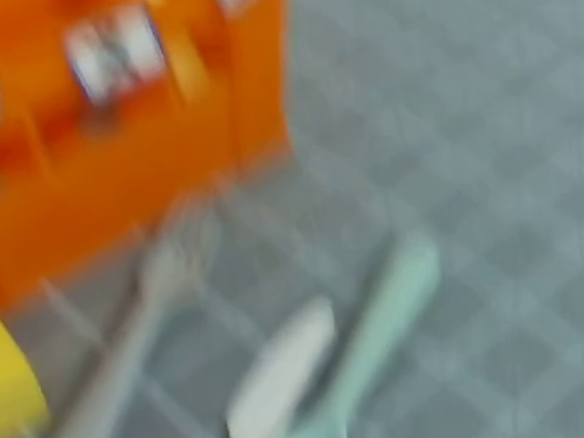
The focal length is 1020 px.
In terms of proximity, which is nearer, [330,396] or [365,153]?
[330,396]

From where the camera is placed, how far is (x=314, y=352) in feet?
1.391

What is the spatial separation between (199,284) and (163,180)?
5.5 cm

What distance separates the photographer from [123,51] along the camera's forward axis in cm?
41.3

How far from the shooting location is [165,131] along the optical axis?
459 millimetres

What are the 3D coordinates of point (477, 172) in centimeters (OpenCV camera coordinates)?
(9.1, -2.3, 50.0)

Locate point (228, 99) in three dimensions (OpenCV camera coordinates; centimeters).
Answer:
(-2.9, -5.4, 47.3)

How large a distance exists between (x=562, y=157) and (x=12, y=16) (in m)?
0.271

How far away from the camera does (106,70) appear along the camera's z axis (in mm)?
411

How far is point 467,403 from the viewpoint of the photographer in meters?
0.410

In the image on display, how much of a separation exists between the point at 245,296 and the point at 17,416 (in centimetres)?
10.7

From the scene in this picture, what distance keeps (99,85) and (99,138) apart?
0.034 meters

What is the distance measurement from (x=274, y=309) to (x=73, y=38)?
138 mm

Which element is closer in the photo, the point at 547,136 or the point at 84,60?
the point at 84,60

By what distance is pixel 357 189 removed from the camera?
49.2 centimetres

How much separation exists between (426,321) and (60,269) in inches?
6.43

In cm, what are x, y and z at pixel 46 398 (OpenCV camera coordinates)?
(-9.9, 7.3, 41.8)

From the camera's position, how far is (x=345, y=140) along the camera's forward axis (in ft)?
1.687

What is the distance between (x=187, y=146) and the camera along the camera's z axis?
1.551ft

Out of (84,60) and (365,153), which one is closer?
(84,60)

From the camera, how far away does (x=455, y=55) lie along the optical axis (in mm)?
560
